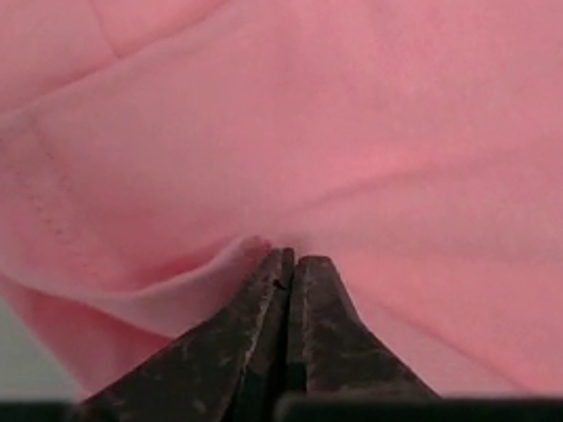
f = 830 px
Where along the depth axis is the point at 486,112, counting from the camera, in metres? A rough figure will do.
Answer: 0.16 metres
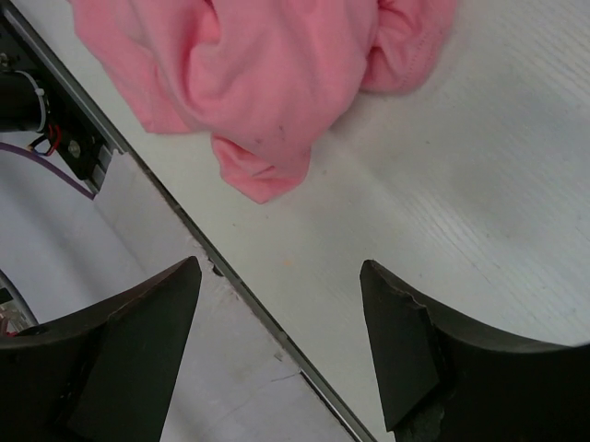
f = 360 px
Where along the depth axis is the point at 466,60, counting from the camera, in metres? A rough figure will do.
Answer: 0.19 metres
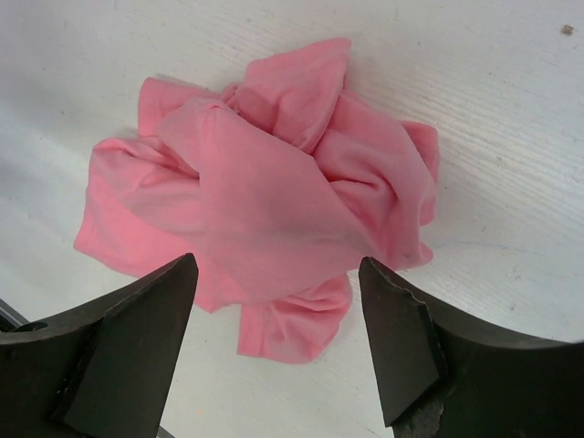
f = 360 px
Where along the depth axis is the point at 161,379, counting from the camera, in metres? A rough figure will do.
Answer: 0.11 metres
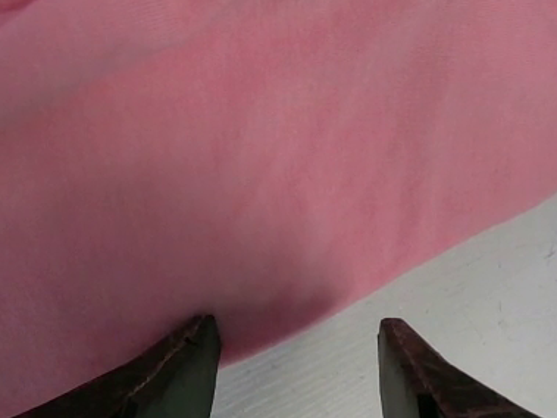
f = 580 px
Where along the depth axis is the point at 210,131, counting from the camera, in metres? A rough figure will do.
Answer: 0.14 metres
